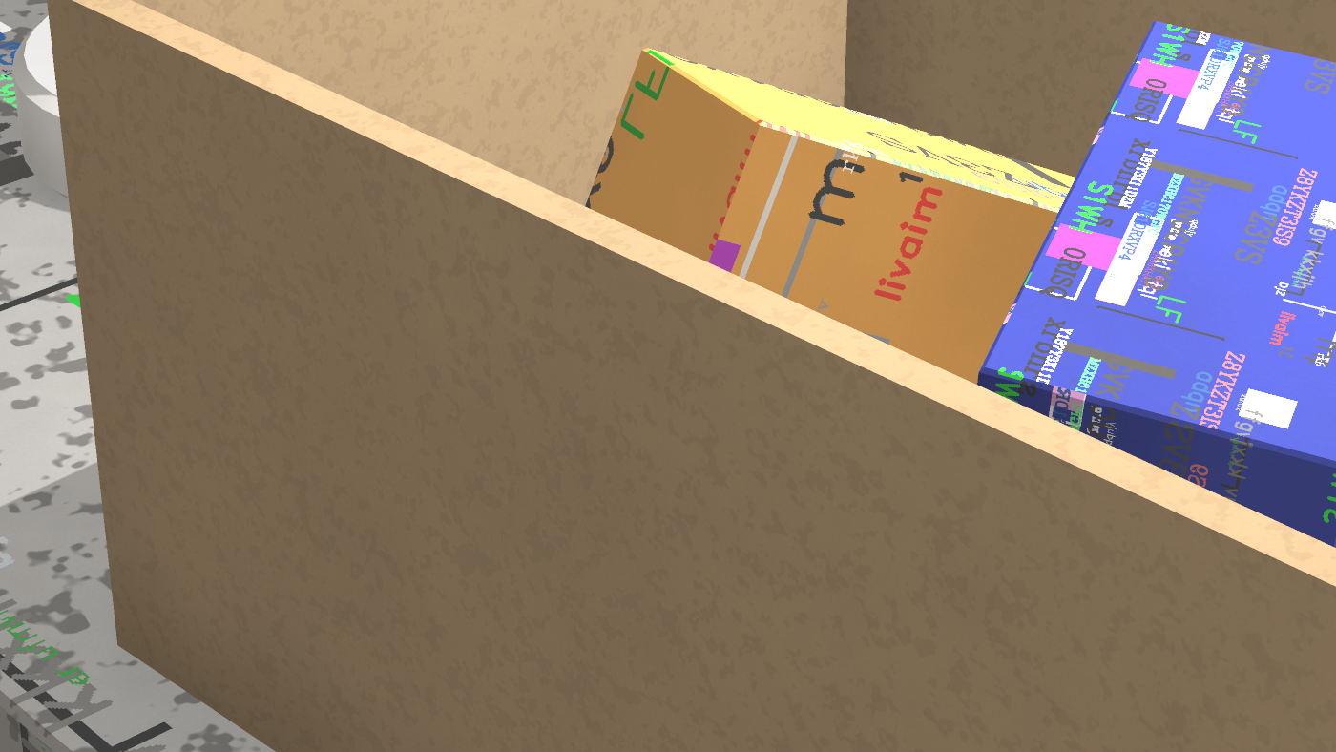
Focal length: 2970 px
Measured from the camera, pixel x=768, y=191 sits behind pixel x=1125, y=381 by 9.8 cm.
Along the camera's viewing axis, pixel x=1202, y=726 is 46.6 cm out.
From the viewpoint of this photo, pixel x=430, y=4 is 70.2 cm away.
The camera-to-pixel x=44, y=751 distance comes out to 68.6 cm.
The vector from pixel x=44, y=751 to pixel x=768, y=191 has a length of 21.9 cm.
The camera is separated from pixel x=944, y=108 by 80.8 cm.
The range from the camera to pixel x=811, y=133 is 61.7 cm.
